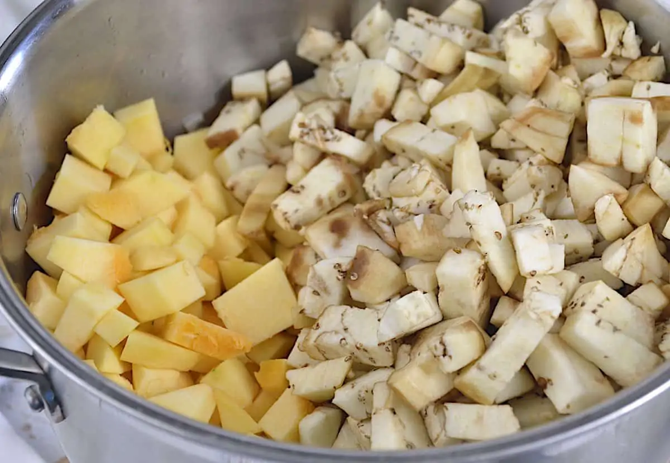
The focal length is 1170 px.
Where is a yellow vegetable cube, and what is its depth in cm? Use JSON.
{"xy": [204, 336], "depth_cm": 40.9}
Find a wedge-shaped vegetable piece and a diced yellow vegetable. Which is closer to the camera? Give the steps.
Wedge-shaped vegetable piece: pixel (510, 348), depth ≈ 35.5 cm
Diced yellow vegetable: pixel (258, 304), depth ≈ 43.2 cm
Depths: 35.5 < 43.2
Closer: wedge-shaped vegetable piece
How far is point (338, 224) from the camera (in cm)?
43.3
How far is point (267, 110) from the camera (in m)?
0.495
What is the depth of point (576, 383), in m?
0.352
